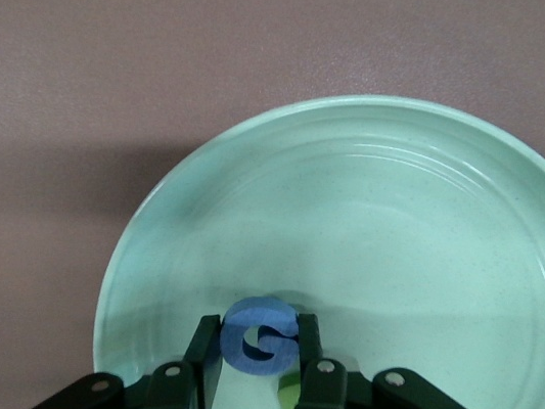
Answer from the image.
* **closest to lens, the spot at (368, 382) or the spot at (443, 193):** the spot at (368, 382)
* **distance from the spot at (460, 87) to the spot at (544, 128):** 3.7 centimetres
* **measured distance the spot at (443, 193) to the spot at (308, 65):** 7.3 centimetres
